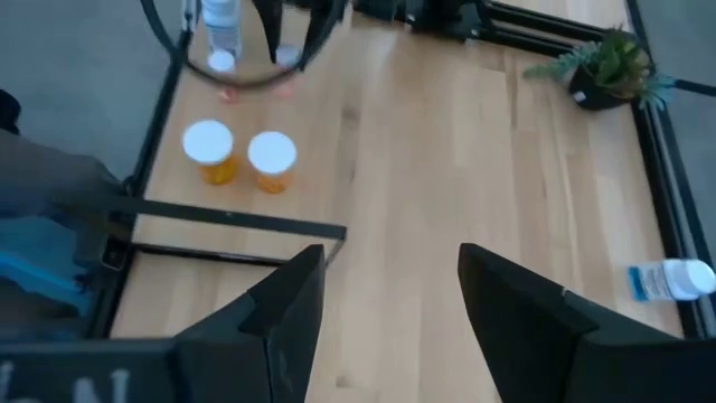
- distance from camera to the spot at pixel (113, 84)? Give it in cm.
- ~139.0 centimeters
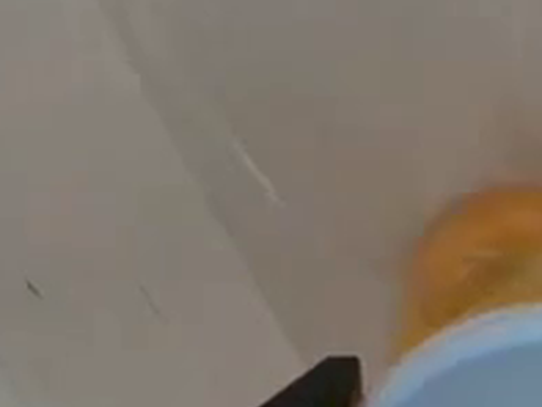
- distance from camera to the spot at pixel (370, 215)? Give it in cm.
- ~14.5 centimeters
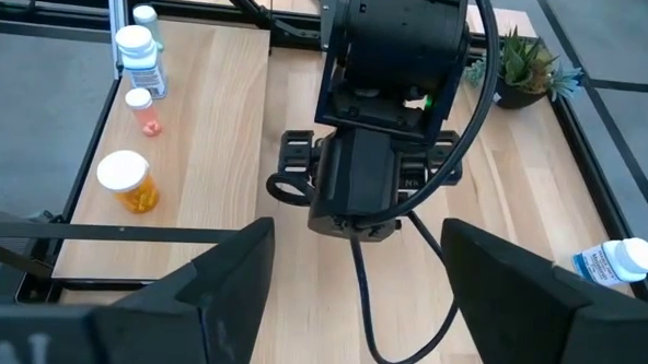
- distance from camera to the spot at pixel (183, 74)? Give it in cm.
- ~50.1 centimeters
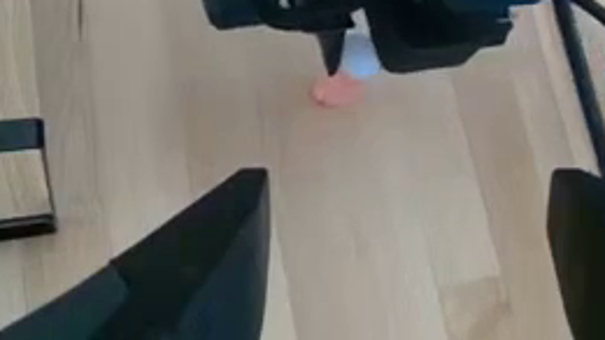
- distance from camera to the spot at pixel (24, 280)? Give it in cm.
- ~40.8 centimeters
